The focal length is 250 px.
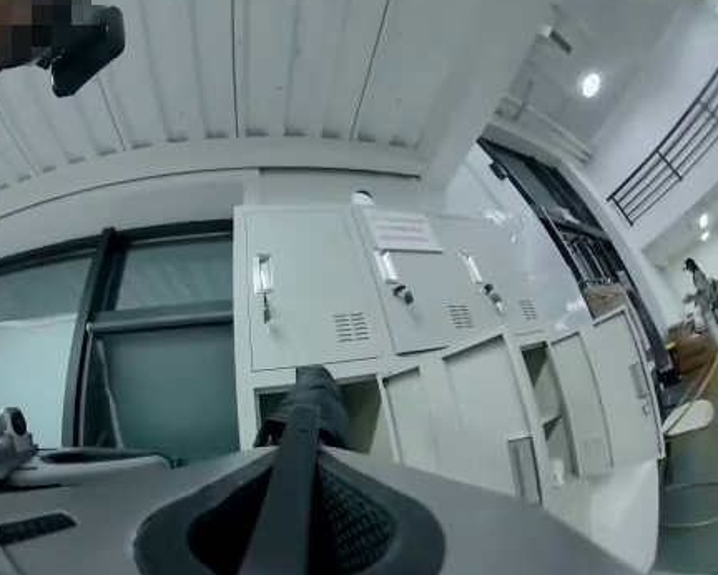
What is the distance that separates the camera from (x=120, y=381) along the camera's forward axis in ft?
2.70

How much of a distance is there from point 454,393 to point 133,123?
6.106ft

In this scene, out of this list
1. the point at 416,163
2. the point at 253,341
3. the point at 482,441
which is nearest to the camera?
the point at 482,441

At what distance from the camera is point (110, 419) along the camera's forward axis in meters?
0.73

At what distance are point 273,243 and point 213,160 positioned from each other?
3.594 feet

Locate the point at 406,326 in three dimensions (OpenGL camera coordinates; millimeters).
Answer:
(104, -83, -549)

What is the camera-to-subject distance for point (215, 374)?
3.375ft

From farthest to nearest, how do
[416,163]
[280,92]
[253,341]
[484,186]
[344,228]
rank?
1. [484,186]
2. [416,163]
3. [280,92]
4. [344,228]
5. [253,341]

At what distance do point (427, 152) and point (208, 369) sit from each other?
189.7 centimetres

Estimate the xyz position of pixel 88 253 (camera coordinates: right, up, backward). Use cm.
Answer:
(-175.5, 30.7, -107.8)

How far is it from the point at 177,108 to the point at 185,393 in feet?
5.09

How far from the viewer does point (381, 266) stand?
61.4 cm

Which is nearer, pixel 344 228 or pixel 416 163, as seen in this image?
pixel 344 228

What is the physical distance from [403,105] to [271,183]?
0.96 m

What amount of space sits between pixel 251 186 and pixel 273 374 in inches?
47.13

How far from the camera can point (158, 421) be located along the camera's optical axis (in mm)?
840

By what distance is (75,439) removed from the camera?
20.80 inches

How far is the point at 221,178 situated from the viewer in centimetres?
123.9

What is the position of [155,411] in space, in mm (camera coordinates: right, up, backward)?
(-959, -586, -850)

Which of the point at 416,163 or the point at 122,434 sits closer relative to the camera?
the point at 122,434

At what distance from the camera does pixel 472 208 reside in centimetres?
180.5

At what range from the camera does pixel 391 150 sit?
1.67 m

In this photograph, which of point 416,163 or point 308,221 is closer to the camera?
point 308,221
